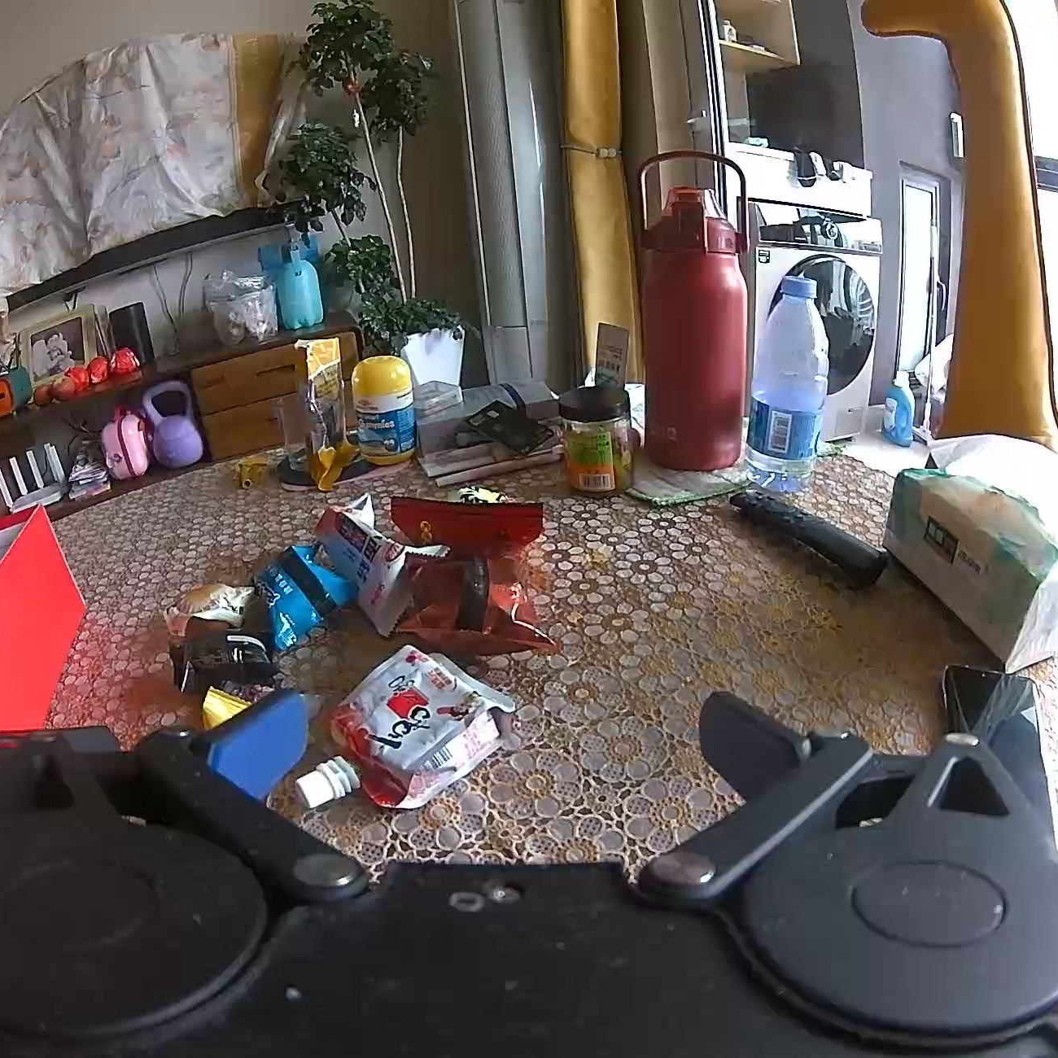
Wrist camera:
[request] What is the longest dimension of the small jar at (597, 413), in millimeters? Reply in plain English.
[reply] The span of the small jar at (597, 413) along its longest direction is 93 mm.
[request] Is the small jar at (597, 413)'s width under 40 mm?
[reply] no
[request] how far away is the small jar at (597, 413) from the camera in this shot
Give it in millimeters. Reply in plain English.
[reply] The small jar at (597, 413) appears at a camera distance of 480 mm.
